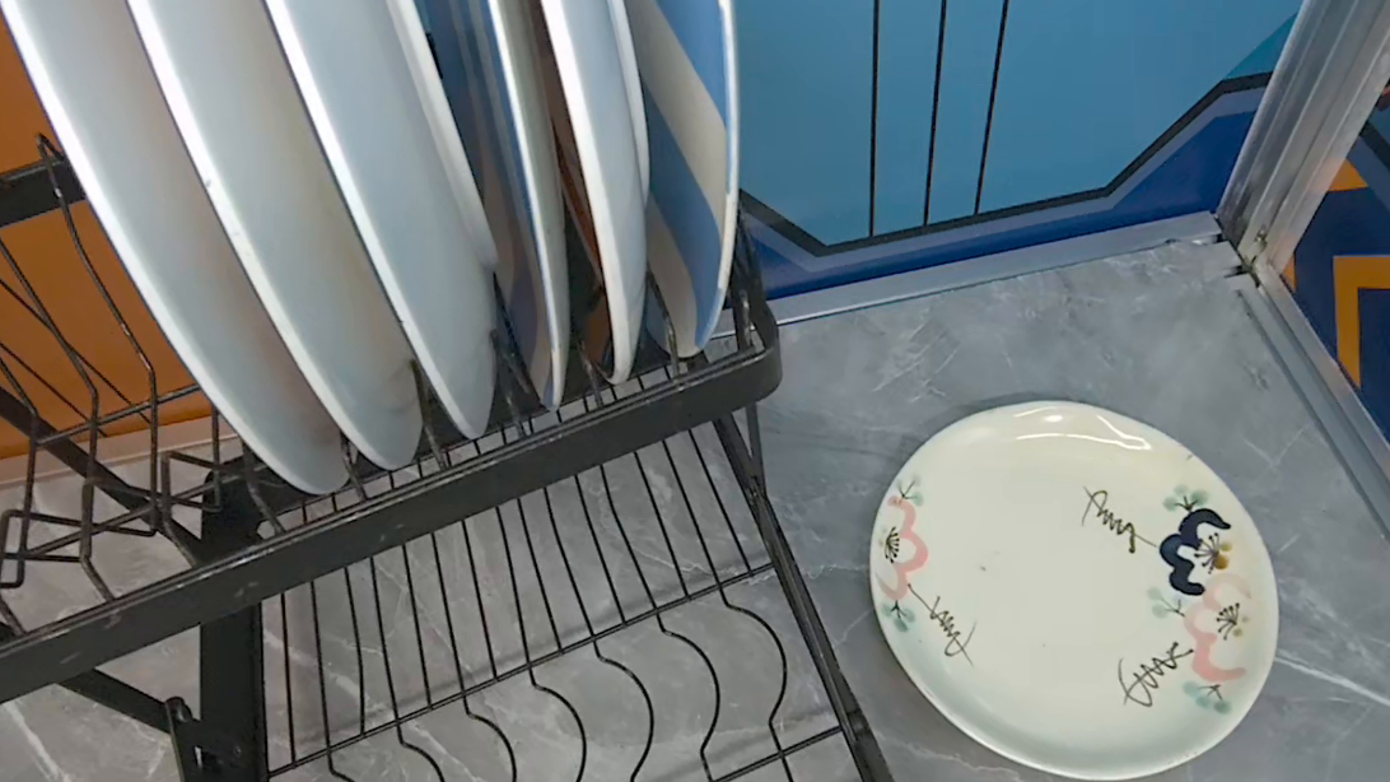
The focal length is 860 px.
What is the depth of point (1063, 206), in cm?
59.0
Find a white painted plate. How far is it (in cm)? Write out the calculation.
Position in the image: (211, 45)
Edges: (178, 127), (294, 81)
Size in the image = sqrt((294 - 178)**2 + (127 - 81)**2) = 125 px
True size ~ 2.3 cm
Depth = focal length * true size / size in the image = 860 * 2.3 / 125 = 15.8 cm
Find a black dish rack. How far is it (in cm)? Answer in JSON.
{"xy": [526, 750], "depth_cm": 44.4}
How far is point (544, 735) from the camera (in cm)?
44.7
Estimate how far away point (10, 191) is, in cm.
32.5
